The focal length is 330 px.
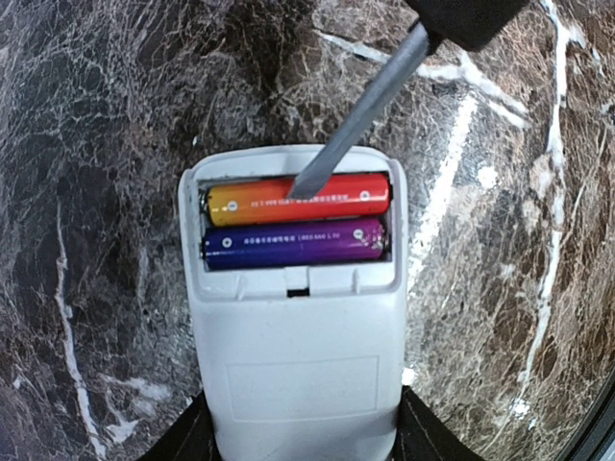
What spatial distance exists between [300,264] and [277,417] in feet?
0.136

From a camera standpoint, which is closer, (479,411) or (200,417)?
(200,417)

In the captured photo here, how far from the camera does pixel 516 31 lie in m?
0.081

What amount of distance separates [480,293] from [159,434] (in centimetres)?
12.3

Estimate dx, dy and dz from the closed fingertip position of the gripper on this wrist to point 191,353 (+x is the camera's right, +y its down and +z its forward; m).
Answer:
(-0.036, -0.016, 0.001)

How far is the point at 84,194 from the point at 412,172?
9.9 centimetres

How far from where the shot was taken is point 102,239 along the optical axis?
0.089 m

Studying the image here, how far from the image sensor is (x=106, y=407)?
3.82 inches

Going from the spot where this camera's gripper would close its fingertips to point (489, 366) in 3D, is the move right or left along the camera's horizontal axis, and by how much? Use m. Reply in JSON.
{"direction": "right", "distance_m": 0.064}

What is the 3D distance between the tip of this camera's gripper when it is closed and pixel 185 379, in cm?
4.0

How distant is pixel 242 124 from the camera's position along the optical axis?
8.6 cm

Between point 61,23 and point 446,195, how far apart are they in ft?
0.468

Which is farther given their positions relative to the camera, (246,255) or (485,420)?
(485,420)

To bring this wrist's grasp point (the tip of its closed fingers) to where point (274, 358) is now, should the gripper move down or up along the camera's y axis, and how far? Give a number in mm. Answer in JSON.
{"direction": "up", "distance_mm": 23}

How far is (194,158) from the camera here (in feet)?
0.284

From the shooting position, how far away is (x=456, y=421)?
0.099 m

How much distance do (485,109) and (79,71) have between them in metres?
0.130

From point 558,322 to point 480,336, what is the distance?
38 millimetres

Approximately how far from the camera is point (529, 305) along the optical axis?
9.3 cm

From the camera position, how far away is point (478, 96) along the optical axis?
0.085m

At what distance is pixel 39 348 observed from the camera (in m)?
0.094

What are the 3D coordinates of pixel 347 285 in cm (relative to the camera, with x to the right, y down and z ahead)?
(1.1, 1.3, 7.6)

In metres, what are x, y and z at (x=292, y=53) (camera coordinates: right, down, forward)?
(-0.002, -0.050, 0.083)

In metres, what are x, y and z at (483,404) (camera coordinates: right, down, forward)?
(0.069, 0.065, 0.098)
